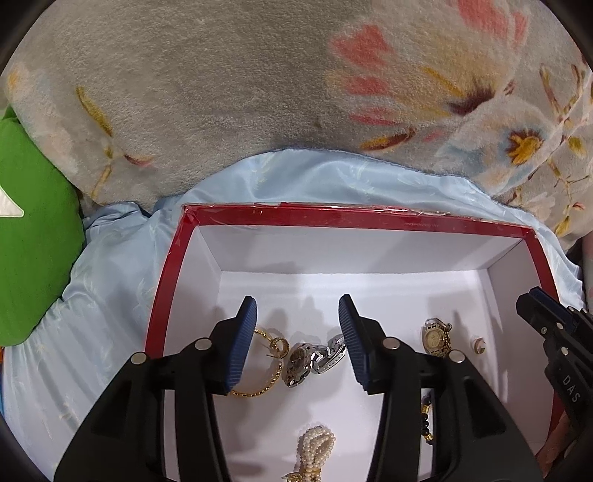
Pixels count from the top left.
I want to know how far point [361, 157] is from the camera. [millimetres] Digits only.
214
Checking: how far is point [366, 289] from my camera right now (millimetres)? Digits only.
199
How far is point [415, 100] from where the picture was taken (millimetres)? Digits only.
148
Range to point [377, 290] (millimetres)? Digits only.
199
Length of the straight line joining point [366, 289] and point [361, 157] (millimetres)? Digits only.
130
